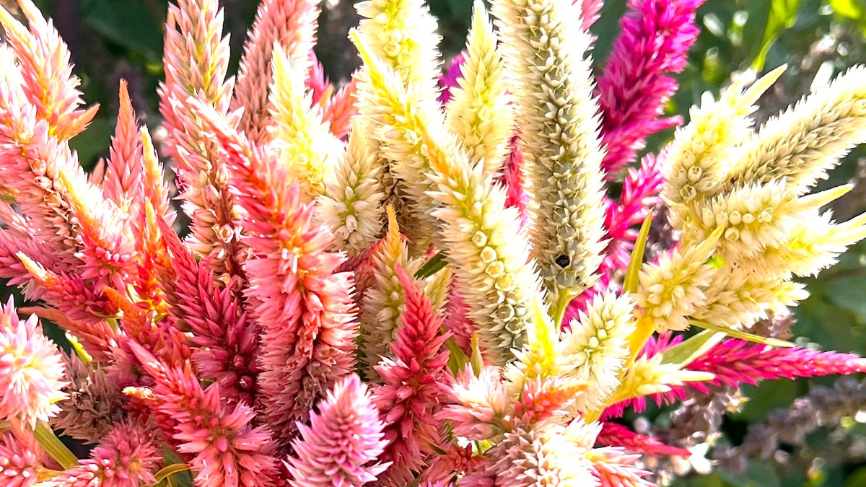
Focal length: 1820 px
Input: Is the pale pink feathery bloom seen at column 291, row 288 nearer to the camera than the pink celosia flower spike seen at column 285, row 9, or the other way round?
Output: The pale pink feathery bloom
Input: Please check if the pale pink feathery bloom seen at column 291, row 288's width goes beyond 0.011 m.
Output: Yes
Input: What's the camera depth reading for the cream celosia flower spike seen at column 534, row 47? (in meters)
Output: Around 0.422 m
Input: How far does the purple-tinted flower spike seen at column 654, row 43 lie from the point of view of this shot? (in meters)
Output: Around 0.469 m
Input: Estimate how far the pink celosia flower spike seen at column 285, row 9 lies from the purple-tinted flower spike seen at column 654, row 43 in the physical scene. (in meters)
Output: Around 0.098 m
